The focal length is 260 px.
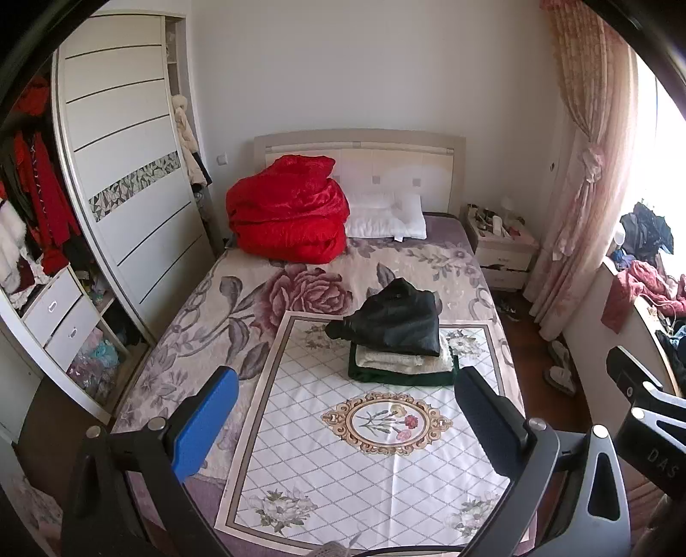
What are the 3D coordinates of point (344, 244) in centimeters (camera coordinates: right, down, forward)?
(-0.3, -22.9, 134.1)

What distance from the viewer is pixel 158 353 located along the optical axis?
852mm

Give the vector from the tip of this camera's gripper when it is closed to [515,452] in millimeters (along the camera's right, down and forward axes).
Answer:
(59, 22, -68)

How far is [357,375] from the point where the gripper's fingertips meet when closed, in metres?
0.690

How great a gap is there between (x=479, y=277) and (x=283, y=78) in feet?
5.572

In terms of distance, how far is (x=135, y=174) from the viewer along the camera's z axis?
104.5cm

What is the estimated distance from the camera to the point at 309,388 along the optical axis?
0.774m

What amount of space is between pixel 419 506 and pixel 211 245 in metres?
2.223

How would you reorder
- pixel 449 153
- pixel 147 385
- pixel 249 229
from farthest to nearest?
pixel 449 153, pixel 249 229, pixel 147 385

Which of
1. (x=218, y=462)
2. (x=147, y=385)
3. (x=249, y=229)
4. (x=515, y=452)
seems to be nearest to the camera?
(x=515, y=452)

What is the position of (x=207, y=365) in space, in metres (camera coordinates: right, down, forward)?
(-0.502, 0.281, 0.834)

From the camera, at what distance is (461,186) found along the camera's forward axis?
4.906 feet

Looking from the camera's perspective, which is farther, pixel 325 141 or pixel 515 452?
pixel 325 141

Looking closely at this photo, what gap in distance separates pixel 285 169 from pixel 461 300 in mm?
1101

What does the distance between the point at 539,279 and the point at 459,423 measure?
4.297ft

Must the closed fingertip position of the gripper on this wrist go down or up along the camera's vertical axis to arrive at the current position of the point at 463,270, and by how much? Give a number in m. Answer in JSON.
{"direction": "up", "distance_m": 0.128}

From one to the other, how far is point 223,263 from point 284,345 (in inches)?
27.37

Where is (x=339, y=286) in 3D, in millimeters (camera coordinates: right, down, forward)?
(-23, -11, 1150)

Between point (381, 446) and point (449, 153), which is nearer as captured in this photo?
point (381, 446)

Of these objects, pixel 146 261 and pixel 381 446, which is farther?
pixel 146 261

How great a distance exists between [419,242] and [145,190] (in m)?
1.672

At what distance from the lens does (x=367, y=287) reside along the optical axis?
1.136m

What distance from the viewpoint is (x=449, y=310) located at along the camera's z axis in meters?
0.999

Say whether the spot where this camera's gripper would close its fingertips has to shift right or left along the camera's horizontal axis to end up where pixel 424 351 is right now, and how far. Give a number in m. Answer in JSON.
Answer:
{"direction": "right", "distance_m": 0.226}

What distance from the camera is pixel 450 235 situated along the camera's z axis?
55.99 inches

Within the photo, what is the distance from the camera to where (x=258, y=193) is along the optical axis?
3.805 ft

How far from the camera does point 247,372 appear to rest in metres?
0.817
